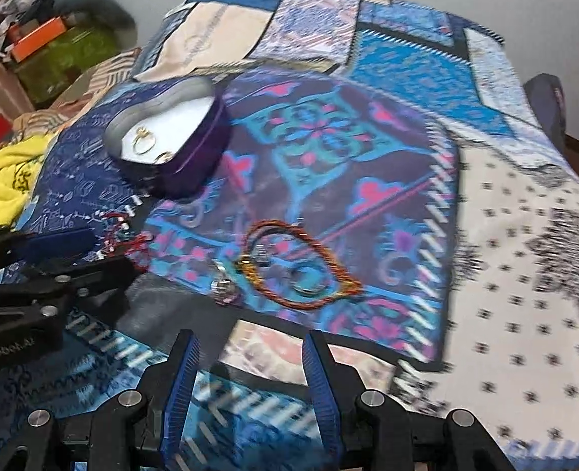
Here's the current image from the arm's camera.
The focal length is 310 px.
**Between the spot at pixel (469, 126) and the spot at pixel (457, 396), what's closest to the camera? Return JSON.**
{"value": "spot at pixel (457, 396)"}

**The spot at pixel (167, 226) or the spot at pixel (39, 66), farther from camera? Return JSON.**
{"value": "spot at pixel (39, 66)"}

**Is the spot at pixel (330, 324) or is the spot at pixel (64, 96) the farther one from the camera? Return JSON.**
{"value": "spot at pixel (64, 96)"}

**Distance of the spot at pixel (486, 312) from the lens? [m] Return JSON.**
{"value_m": 0.147}

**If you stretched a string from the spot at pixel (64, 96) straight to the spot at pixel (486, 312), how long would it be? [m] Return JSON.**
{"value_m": 1.279}

